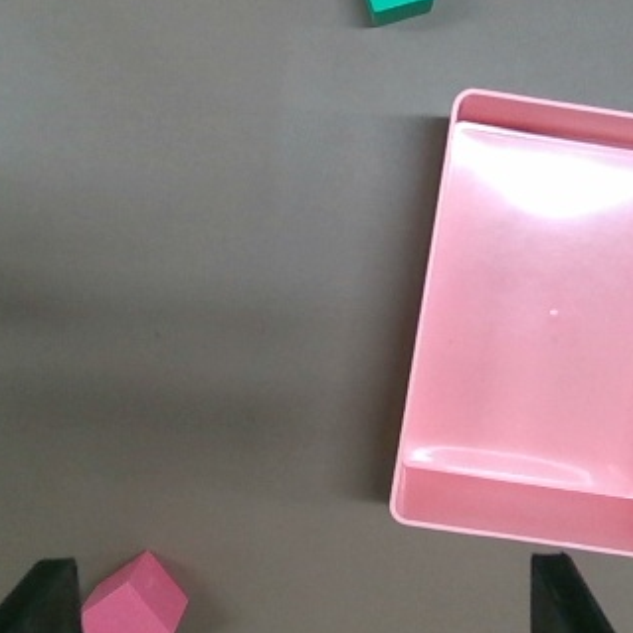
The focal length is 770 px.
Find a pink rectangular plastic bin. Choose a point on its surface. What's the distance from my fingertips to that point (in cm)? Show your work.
Where the fingertips would meet: at (306, 566), depth ≈ 16.4 cm
Pink rectangular plastic bin: at (604, 236), depth ≈ 64.0 cm
Ahead = object depth - fingertip depth = 64.0 - 16.4 = 47.6 cm
Right of the fingertips ≈ 21.8 cm
Down from the fingertips ≈ -10.3 cm
Total distance = √(ahead² + right² + down²) = √(47.6² + 21.8² + (-10.3)²) = 53.4 cm
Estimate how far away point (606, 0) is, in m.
0.618
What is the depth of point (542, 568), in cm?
14.6
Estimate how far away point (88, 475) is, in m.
0.674
